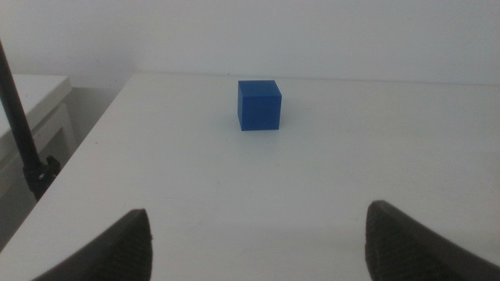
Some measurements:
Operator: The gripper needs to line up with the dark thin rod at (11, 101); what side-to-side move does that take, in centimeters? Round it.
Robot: Close to 28 cm to the left.
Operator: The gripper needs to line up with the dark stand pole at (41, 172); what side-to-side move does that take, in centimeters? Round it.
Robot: Close to 28 cm to the left.
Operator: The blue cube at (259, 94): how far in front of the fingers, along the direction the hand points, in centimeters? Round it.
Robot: Approx. 34 cm.
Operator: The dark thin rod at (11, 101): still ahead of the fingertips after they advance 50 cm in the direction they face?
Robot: No.
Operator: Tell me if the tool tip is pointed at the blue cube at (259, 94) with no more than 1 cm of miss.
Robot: No.
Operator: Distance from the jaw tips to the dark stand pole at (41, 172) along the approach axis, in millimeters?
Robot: 323 mm ahead.
